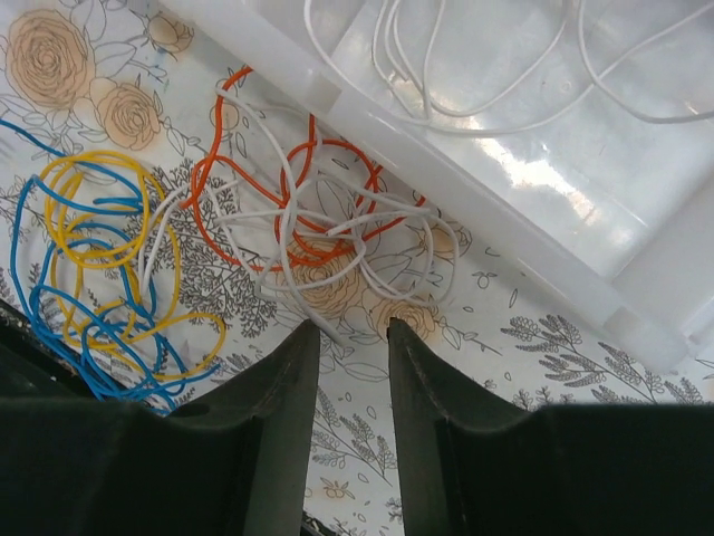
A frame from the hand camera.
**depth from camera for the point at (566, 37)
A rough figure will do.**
16 centimetres, roughly.

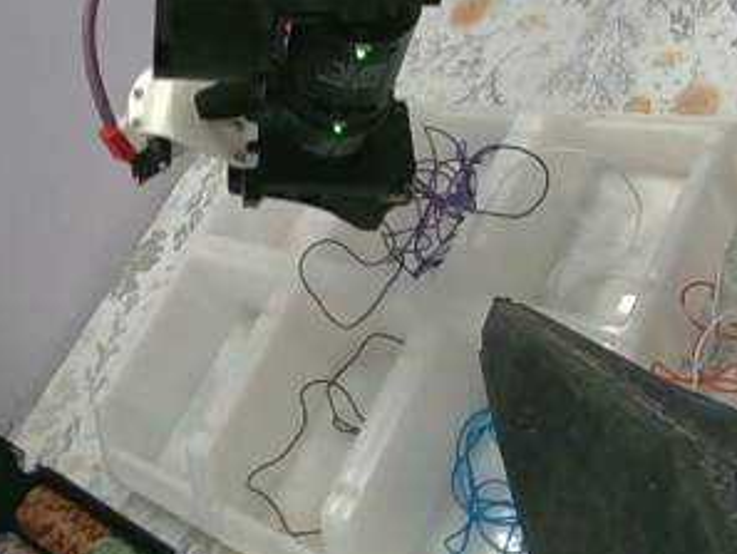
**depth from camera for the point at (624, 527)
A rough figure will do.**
11 centimetres, roughly.

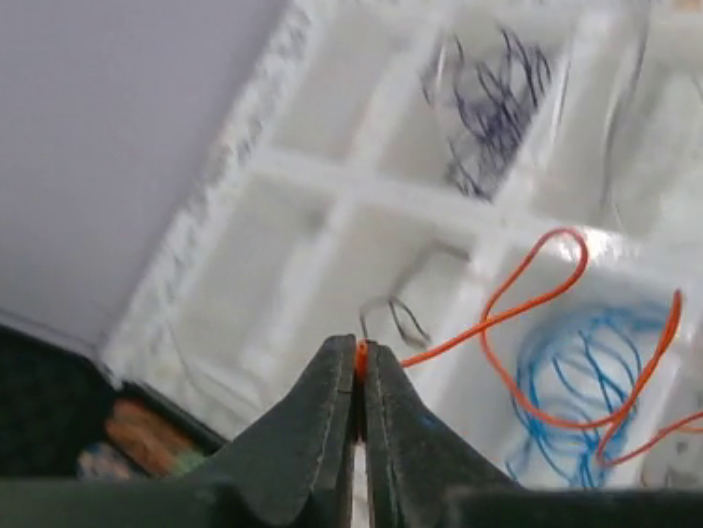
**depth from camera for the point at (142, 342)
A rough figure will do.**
70 centimetres, roughly.

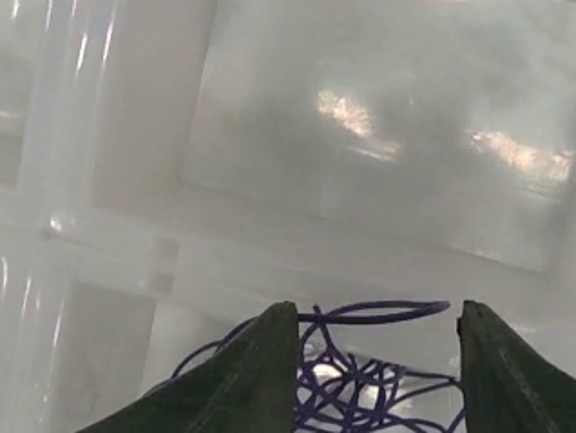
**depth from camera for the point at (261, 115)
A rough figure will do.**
27 centimetres, roughly.

